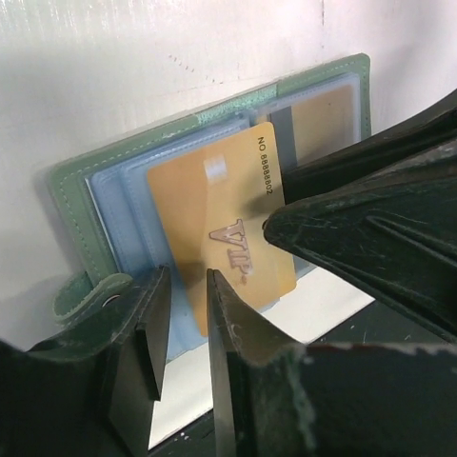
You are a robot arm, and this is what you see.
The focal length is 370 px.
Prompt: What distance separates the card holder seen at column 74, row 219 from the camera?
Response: 13.1 cm.

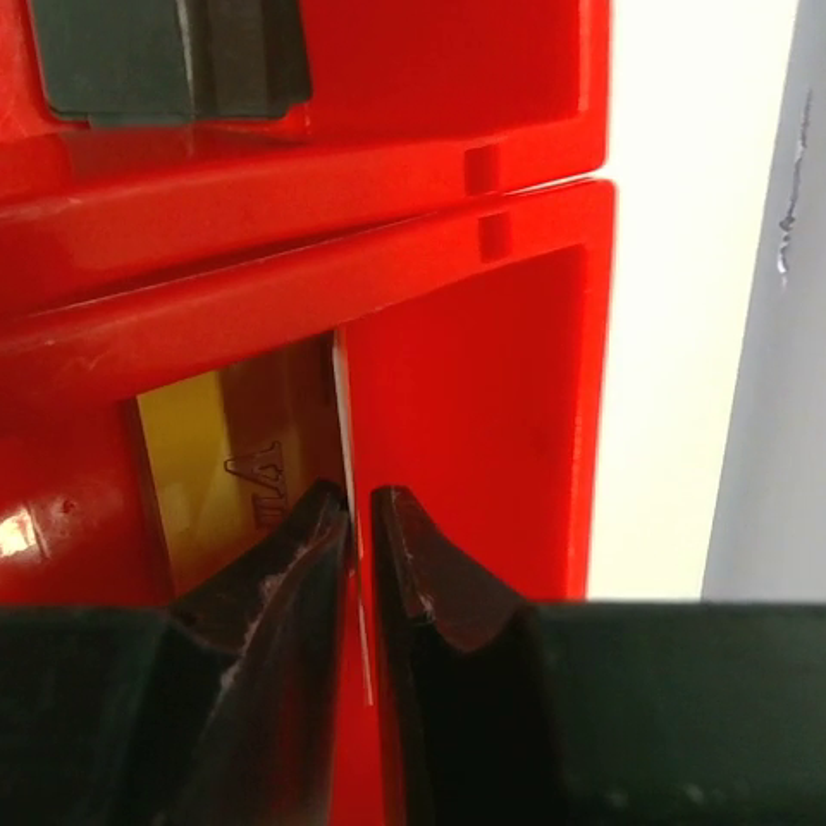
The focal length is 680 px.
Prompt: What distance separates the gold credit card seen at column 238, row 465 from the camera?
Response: 16.0 cm.

